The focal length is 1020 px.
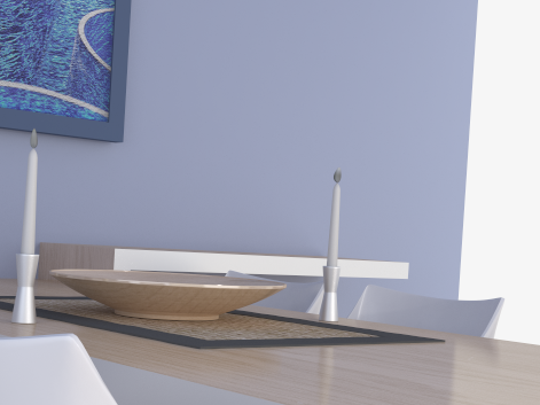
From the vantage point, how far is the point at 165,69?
3652mm

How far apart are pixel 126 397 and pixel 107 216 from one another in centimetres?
224

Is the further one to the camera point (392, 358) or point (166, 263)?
point (166, 263)

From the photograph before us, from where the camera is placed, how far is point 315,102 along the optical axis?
4133mm

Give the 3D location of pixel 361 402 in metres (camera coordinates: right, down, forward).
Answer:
(0.10, 0.22, 1.13)

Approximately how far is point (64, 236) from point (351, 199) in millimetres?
1364

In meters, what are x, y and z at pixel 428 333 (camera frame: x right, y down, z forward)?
(0.33, 0.27, 2.12)

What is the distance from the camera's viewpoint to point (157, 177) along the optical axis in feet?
11.9

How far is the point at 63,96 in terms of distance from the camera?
10.8 feet

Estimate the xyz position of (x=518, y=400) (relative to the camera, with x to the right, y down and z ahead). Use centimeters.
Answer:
(30, 24, 121)

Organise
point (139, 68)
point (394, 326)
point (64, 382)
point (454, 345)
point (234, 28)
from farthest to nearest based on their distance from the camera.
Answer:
point (234, 28)
point (139, 68)
point (394, 326)
point (454, 345)
point (64, 382)

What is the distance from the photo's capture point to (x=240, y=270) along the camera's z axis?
3.29 m

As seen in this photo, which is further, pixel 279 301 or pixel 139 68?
pixel 139 68

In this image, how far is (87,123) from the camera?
11.0ft

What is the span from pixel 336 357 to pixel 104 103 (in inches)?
80.4

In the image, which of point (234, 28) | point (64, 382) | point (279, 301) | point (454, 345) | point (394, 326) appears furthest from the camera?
point (234, 28)

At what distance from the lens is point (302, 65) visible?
4084mm

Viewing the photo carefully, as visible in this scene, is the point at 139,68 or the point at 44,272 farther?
the point at 139,68

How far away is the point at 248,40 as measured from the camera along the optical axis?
12.8ft

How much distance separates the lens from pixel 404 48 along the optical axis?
4473 mm

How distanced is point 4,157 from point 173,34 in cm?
80

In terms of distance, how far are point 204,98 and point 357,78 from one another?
81 cm

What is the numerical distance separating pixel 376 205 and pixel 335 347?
2690 mm
